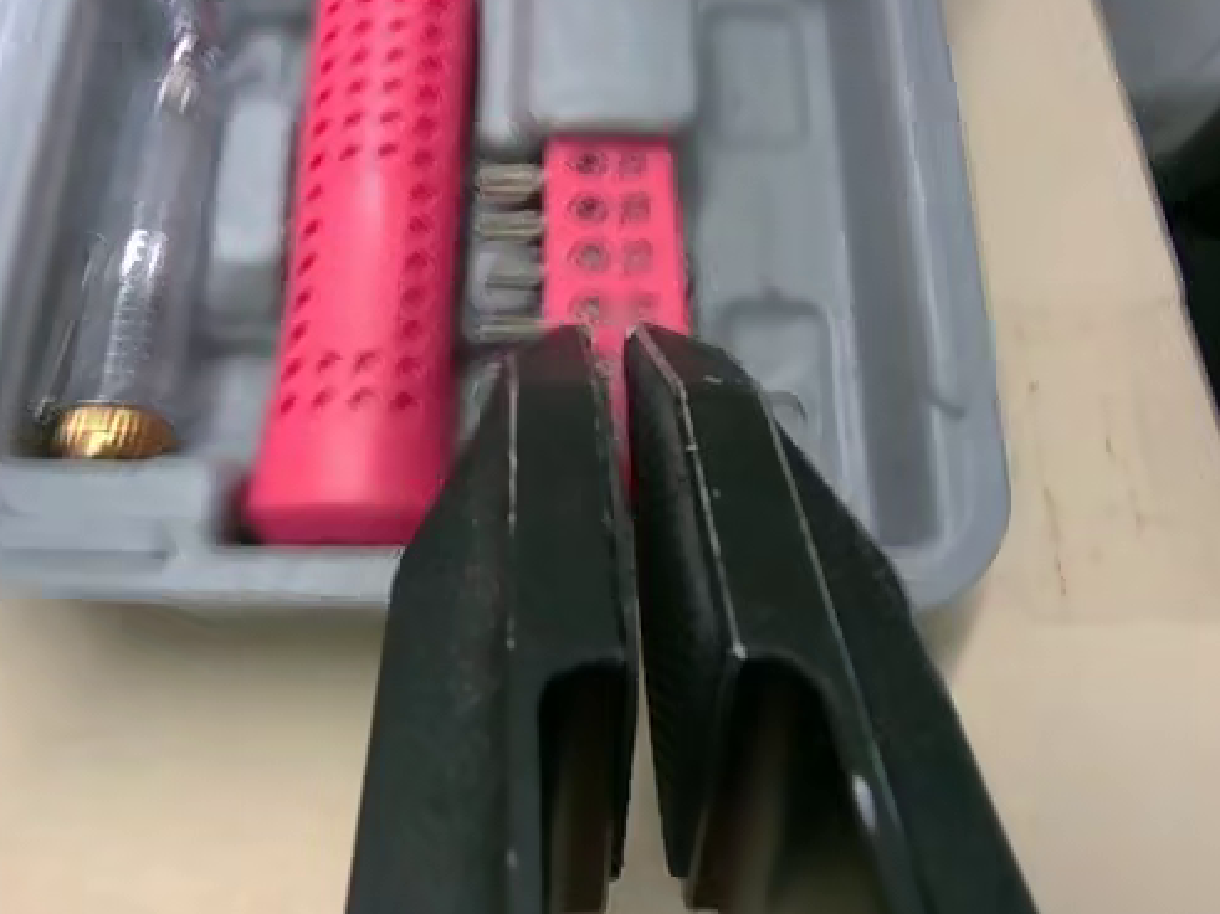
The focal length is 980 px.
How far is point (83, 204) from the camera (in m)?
0.119
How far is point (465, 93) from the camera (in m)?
0.128
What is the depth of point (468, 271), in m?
0.122
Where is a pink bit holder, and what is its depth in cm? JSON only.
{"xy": [617, 237], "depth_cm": 11.7}
